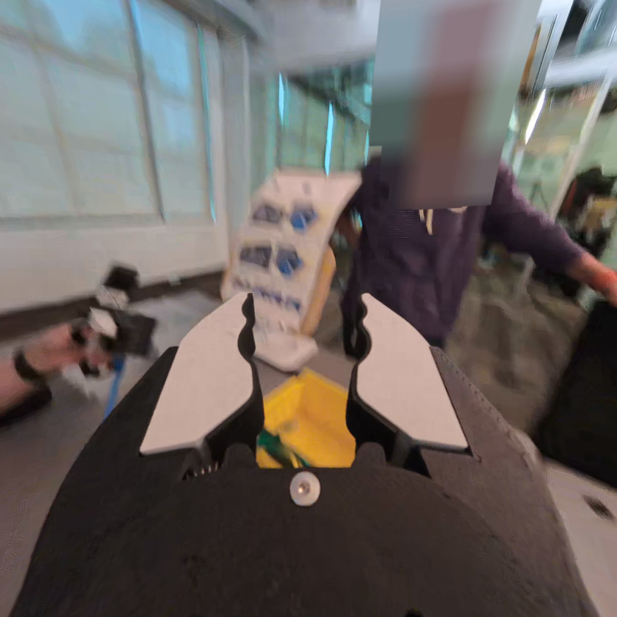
(1) Is the surface at column 285, row 507 further back in the scene than the dark purple hoodie at column 417, row 260?
Options: Yes | No
Solution: No
(2) Given 200 cm, is the surface at column 448, row 327 nearer the camera than that?
Options: Yes | No
Solution: Yes
(3) For my depth test, please say which of the white display stand at column 284, row 254 and the surface at column 148, row 458 is the farther object.
Options: the white display stand at column 284, row 254 | the surface at column 148, row 458
Solution: the white display stand at column 284, row 254
(4) Find which of the surface at column 328, row 48 and the surface at column 197, row 110 lies farther from the camera.
Options: the surface at column 197, row 110 | the surface at column 328, row 48
Solution: the surface at column 197, row 110
(5) Say how far the dark purple hoodie at column 417, row 260 is from the surface at column 170, row 62.
Options: 220.9 cm | 367.4 cm
Solution: 367.4 cm
(6) Give me the depth of the surface at column 170, row 62.
Options: 483.9 cm | 277.0 cm
Solution: 277.0 cm
(7) Find the real distance, not the image one, between the white display stand at column 284, row 254 and the surface at column 328, row 48.
Options: 608.5 cm | 304.2 cm
Solution: 304.2 cm
